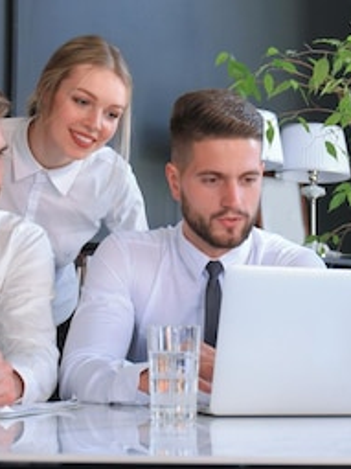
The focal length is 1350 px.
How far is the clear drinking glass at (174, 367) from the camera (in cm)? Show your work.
Edge pixels: (174, 325), (174, 420)
Real size ≈ 12.9 cm
Size in the image = 420 - 325 = 95 px
Distance = focal length × real size / size in the image = 1350 × 12.9 / 95 = 183.3 cm
